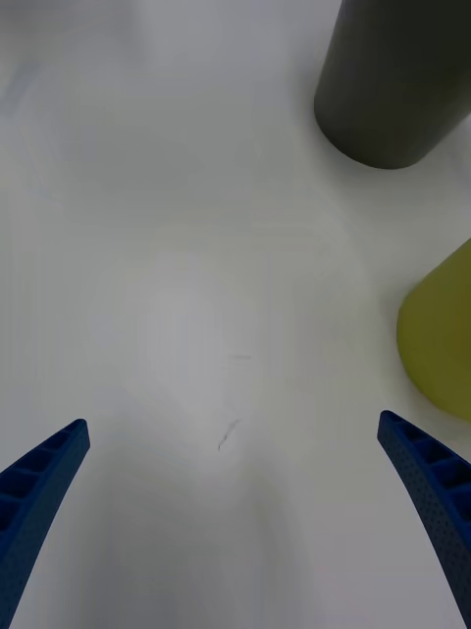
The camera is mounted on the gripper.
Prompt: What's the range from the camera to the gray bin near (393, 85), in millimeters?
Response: Looks like 338 millimeters.

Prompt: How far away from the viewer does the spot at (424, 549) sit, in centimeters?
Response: The camera is 32.0 centimeters from the spot at (424, 549).

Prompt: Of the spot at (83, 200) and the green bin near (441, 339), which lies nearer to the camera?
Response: That would be the green bin near (441, 339).

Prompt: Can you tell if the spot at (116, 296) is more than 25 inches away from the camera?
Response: no

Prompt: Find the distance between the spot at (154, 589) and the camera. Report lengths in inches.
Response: The camera is 10.8 inches from the spot at (154, 589).

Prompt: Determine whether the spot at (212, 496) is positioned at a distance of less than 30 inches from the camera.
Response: yes

